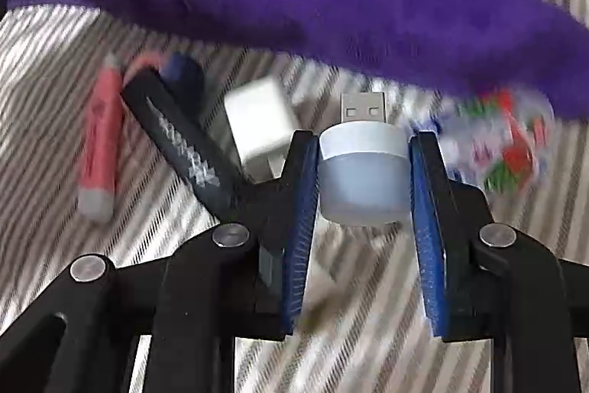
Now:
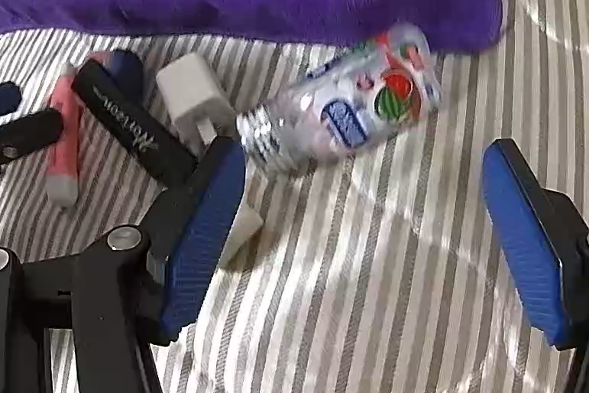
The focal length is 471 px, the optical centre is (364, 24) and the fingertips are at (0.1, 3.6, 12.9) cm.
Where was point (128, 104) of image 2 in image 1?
[186, 123]
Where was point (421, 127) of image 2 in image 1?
[522, 199]
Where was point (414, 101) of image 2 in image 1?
[524, 175]
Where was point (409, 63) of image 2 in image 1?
[532, 138]
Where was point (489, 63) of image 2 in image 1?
out of view
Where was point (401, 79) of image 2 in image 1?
[519, 154]
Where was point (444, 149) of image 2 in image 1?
[543, 225]
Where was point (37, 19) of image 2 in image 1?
out of view
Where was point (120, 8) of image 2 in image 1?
[183, 2]
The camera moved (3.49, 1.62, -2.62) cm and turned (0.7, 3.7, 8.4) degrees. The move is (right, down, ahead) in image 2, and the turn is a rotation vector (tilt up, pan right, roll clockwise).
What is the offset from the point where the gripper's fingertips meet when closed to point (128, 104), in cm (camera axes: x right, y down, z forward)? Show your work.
Match in image 1: (186, 123)
Lens distortion: noticeable, but triangulation still works here
Without the rotation = (186, 123) rotated by (-0.7, -3.7, -8.4) degrees = (167, 160)
Disparity in y = 160 - 104 = 56 px
Pixels from centre = 160 - 24 = 136 px
Depth = (focal length * move down - pixels from centre * move ahead) / disparity = (471 * 1.62 - 136 * (-2.62)) / 56 = (763.02 - (-356.32)) / 56 = 1119.34 / 56 = 20.0 cm
Right of the camera ~ -11.1 cm
Down from the camera ~ 3.8 cm
Offset = (right, down, depth) - fingertips = (-11.1, 3.8, 20.0) - (0.1, 3.6, 12.9) = (-11.2, 0.2, 7.1) cm
If I closed now, would that point be between the fingertips? no
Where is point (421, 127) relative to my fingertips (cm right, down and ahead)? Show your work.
Match in image 1: (522, 199)
Lens distortion: too large to triangulate
Estimated depth ~ 19.5 cm
Right of the camera = (x - centre x) * depth / focal length = (421 - 364) * 19.5 / 471 = 2.4 cm
Down from the camera = (y - centre y) * depth / focal length = (127 - 24) * 19.5 / 471 = 4.3 cm
Offset = (right, down, depth) - fingertips = (2.4, 4.3, 19.5) - (0.1, 3.6, 12.9) = (2.3, 0.7, 6.6) cm
If I closed now, would that point be between the fingertips? no
